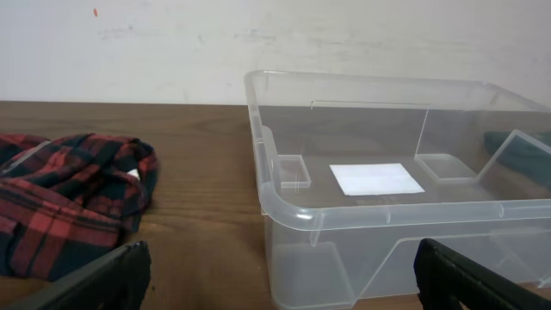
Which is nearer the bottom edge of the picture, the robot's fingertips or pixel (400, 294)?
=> pixel (400, 294)
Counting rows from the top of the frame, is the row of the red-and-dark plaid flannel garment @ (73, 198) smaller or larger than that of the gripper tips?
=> smaller
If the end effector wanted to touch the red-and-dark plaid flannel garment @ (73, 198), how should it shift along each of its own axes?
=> left by 20.4 cm / down by 8.8 cm / forward by 15.9 cm
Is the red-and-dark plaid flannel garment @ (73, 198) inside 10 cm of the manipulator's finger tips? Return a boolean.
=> false
